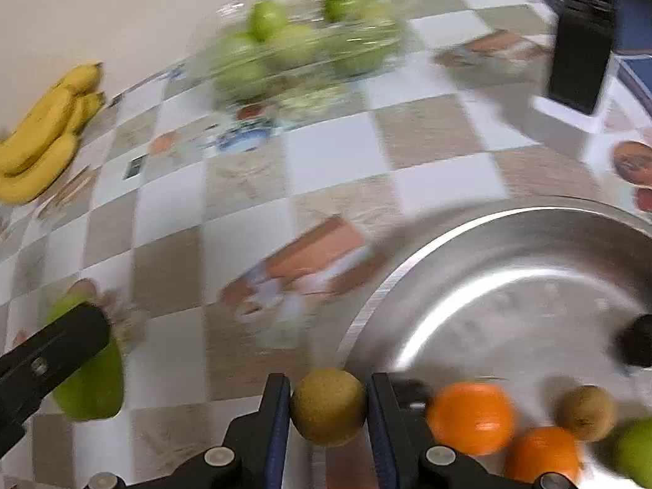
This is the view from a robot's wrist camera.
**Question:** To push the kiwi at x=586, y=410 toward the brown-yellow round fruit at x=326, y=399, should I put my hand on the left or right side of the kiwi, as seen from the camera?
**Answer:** right

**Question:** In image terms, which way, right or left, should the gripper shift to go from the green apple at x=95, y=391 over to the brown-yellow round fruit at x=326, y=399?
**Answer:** right

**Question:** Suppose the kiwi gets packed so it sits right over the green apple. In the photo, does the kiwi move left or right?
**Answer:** left

